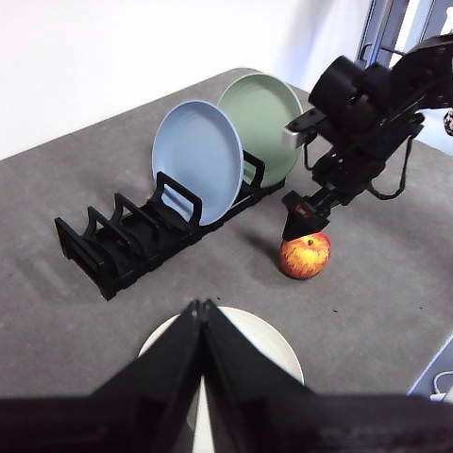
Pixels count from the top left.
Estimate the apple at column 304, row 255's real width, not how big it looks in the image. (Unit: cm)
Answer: roughly 7.4 centimetres
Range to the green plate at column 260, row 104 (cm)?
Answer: I'd say 75.8 centimetres.
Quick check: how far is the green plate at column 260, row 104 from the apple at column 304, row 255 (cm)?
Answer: Looks like 30.0 centimetres.
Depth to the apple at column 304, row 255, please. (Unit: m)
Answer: Looks like 0.610 metres.
